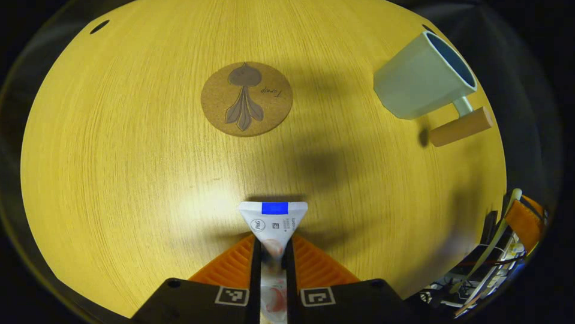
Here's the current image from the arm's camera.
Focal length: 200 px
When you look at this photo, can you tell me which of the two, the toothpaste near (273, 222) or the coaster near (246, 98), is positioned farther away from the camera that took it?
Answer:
coaster
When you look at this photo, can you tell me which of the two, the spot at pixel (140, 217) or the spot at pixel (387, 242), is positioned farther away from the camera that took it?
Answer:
spot at pixel (387, 242)
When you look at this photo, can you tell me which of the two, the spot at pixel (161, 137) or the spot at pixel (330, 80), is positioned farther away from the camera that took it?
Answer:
spot at pixel (330, 80)
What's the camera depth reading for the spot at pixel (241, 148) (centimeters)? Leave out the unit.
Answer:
15.2
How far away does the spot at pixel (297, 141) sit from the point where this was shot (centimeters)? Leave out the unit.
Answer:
16.2
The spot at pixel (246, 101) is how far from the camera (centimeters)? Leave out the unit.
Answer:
15.8
